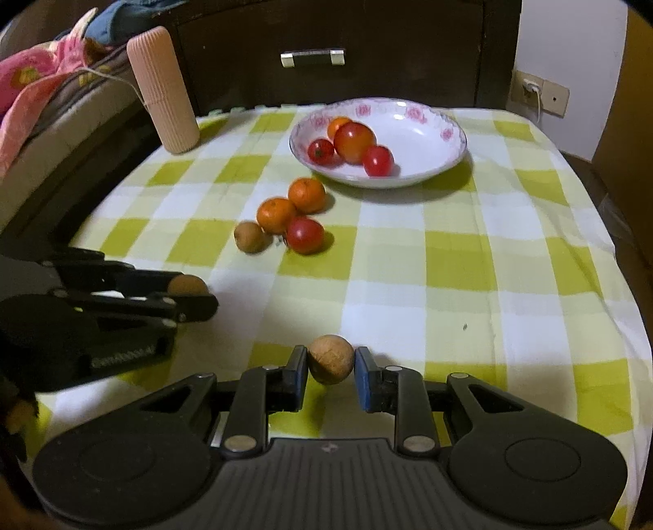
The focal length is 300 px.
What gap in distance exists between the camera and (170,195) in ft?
1.021

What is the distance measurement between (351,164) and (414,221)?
9.7 centimetres

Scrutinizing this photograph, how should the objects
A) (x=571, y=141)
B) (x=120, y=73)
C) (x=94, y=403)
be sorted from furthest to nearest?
(x=571, y=141), (x=120, y=73), (x=94, y=403)

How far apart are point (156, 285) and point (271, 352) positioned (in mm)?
92

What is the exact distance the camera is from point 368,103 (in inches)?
13.14

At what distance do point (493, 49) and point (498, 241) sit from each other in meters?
0.281

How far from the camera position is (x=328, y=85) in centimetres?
37.6

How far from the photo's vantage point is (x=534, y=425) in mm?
55

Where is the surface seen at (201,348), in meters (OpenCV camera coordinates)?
(-0.090, 0.046, 0.201)

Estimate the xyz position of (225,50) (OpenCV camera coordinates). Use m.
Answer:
(-0.159, -0.361, 0.347)

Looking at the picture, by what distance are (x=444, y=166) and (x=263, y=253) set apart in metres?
0.173

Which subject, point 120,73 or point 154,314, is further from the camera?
point 120,73

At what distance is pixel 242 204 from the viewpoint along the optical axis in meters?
0.286

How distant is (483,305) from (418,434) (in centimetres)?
16.4

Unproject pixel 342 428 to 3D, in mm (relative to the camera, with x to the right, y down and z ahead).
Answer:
(8, 83, 163)

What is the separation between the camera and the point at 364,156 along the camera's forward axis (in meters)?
0.268

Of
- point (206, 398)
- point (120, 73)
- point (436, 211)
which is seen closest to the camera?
point (206, 398)

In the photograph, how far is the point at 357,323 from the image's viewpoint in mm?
203

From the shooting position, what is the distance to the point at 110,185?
357 mm

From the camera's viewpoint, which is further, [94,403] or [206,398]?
[94,403]

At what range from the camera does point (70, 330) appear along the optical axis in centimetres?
7.6

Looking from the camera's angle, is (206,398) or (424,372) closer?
(206,398)

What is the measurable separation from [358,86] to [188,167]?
26.1 cm
